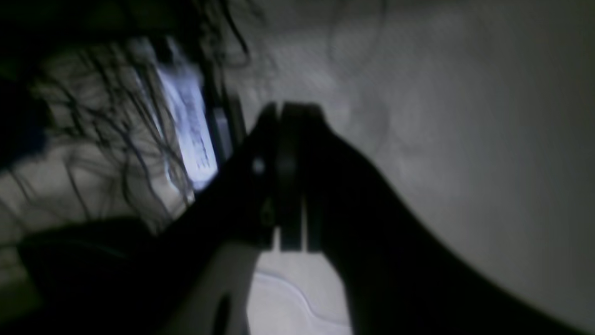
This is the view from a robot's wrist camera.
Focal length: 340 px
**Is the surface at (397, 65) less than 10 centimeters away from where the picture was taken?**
no

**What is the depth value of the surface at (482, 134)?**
16.1 centimeters

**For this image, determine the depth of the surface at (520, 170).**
16.7 centimeters

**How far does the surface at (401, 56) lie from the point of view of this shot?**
14.9 centimeters

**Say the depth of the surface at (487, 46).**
14.7 centimeters

